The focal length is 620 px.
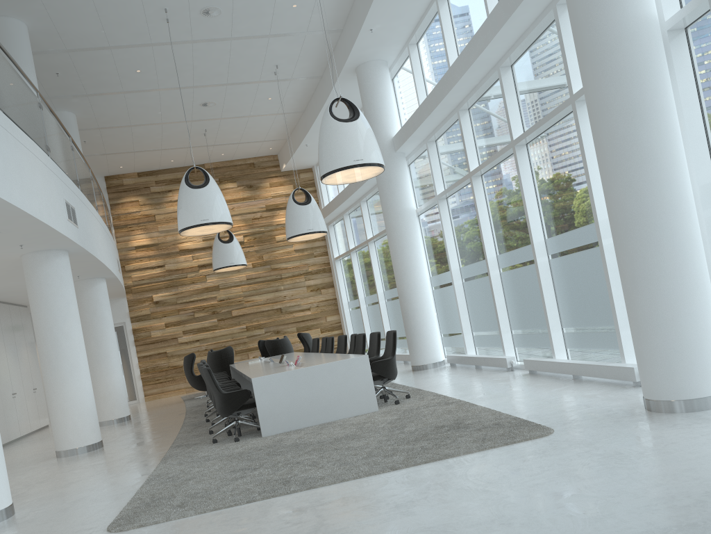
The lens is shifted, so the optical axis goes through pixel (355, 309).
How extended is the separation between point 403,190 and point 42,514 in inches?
338

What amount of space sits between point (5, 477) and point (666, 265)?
241 inches

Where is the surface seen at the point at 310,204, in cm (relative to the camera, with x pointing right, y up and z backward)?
(-92, 215, -1263)

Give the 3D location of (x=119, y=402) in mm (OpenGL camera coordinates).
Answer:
(-4974, -1949, -12992)

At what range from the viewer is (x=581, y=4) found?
16.7 ft

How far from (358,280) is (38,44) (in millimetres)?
9743

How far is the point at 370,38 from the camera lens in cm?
1113

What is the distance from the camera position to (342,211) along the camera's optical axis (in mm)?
17465

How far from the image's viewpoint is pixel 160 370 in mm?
18081

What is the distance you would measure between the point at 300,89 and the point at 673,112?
1071 centimetres

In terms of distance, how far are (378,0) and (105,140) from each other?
27.8 ft

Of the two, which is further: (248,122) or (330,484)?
(248,122)

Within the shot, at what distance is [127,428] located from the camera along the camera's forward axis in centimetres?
1154

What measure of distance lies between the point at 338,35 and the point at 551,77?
229 inches

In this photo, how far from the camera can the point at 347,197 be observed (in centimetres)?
1577

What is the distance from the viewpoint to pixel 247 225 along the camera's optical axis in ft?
61.7

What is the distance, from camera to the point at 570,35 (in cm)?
681

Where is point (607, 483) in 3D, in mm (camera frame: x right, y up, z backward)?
(1468, -1010, -3581)

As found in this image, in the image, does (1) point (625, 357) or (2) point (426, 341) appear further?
(2) point (426, 341)

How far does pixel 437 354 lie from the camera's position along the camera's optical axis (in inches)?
474

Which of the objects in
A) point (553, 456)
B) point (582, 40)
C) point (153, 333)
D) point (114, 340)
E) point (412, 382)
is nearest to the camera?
point (553, 456)

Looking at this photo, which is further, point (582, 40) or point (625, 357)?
point (625, 357)

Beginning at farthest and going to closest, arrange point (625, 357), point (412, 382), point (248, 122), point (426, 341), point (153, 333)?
point (153, 333), point (248, 122), point (426, 341), point (412, 382), point (625, 357)
